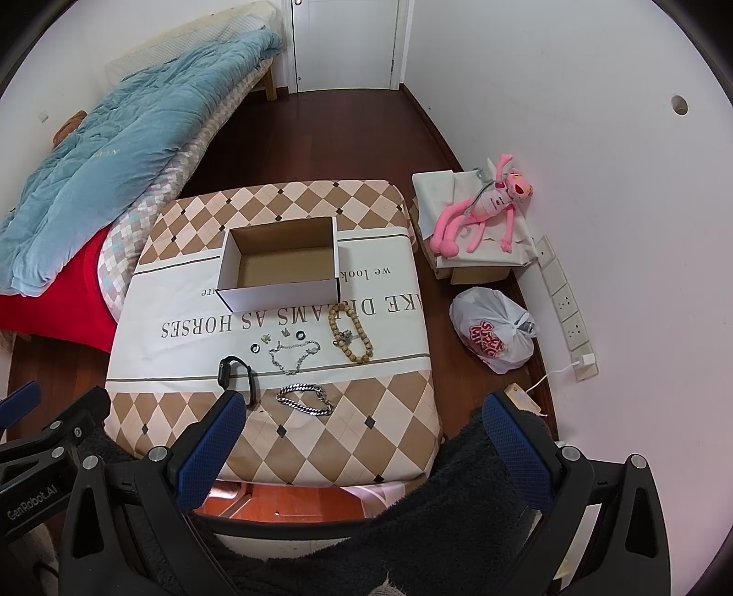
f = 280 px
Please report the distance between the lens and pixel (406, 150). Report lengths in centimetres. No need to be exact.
About 139 cm.
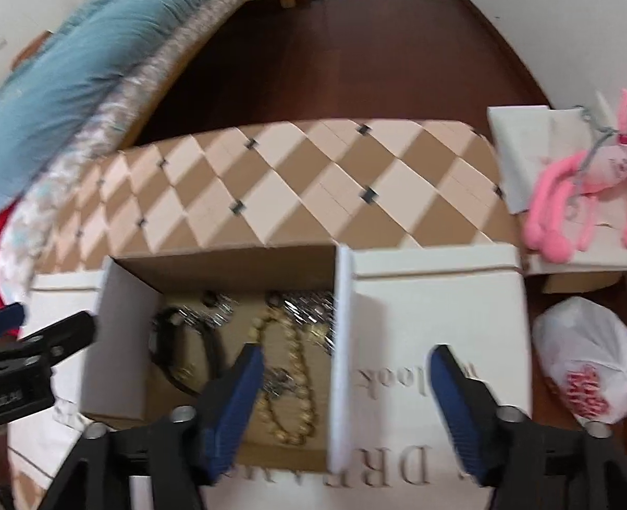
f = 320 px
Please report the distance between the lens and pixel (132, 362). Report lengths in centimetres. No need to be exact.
About 22 cm.
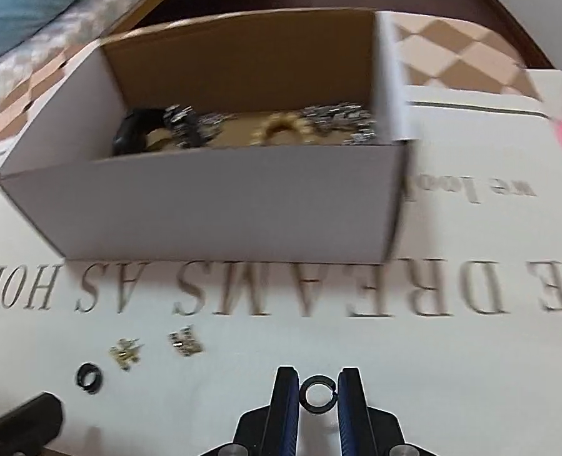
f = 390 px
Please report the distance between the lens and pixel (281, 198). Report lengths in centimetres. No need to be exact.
About 14 cm.
